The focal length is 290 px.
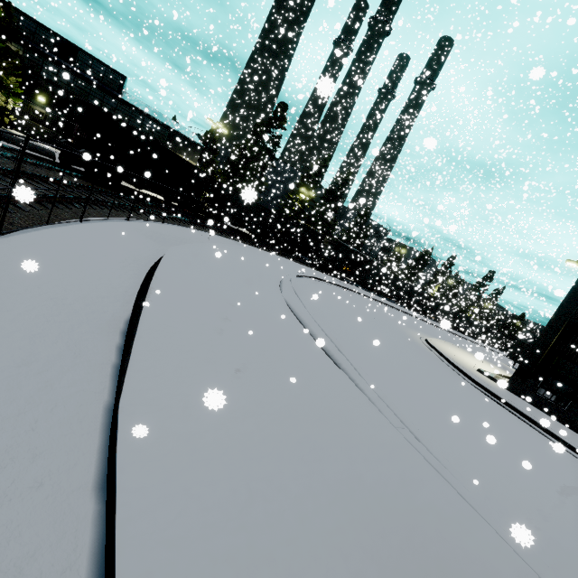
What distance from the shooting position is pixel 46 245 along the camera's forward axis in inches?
264

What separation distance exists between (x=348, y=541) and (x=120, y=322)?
4925 mm

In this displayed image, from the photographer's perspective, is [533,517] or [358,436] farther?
[533,517]

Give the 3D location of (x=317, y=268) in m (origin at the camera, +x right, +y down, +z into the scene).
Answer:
(4.04, -2.89, 41.03)

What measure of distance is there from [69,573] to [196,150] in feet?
130

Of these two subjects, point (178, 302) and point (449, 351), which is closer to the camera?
point (178, 302)

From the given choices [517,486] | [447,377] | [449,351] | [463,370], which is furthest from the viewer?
[449,351]

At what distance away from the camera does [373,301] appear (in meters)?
37.2

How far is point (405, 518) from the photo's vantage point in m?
3.62

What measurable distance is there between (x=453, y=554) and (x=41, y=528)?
167 inches

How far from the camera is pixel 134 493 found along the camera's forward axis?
243cm

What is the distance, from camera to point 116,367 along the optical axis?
437cm

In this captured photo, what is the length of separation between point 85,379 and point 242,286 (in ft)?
24.3

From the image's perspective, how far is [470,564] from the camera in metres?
3.40

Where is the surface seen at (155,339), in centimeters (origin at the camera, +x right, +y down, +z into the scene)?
(-220, 83, 478)

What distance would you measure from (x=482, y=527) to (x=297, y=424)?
3008 millimetres

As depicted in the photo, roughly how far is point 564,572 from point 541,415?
13494 millimetres

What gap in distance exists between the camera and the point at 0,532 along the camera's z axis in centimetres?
200

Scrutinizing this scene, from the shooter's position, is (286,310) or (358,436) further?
(286,310)

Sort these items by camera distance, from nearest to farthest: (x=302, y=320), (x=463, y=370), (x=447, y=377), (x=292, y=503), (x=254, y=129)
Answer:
1. (x=292, y=503)
2. (x=302, y=320)
3. (x=447, y=377)
4. (x=463, y=370)
5. (x=254, y=129)

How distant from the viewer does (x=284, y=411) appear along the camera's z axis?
4551mm

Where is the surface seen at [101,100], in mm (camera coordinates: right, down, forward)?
(-19595, -19689, 30219)

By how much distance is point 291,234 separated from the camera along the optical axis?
4128 cm
